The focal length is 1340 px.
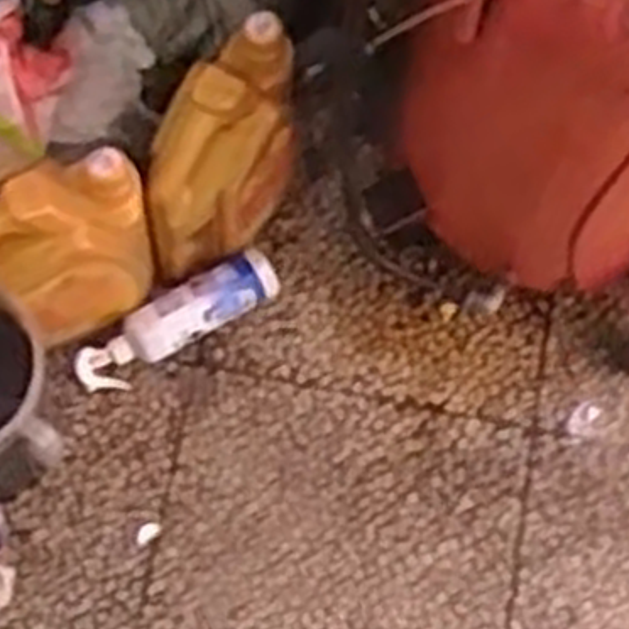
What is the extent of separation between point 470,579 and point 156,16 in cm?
68.9

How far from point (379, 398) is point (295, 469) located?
0.413 ft

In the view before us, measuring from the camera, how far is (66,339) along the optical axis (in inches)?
57.31

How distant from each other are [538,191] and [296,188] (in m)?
0.377

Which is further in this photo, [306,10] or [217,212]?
[306,10]

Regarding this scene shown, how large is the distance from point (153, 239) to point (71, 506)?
305 mm

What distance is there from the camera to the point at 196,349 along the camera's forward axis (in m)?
1.503

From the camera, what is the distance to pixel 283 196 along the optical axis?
5.199 ft

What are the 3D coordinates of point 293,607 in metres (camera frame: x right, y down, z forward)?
(-0.023, 0.312, 1.430)

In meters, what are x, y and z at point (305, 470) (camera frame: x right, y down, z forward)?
(-0.010, 0.171, 1.473)

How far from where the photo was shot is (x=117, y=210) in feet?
4.272

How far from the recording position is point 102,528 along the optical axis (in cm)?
144.4

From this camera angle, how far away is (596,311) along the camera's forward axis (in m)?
1.550

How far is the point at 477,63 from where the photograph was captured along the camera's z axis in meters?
1.204

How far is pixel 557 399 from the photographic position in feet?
4.989

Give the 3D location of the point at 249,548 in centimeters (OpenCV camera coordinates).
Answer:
(-7.0, 25.2, 144.7)

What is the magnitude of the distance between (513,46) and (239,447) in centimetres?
56.1

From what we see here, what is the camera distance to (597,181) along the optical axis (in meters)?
1.203

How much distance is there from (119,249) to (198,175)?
4.37 inches
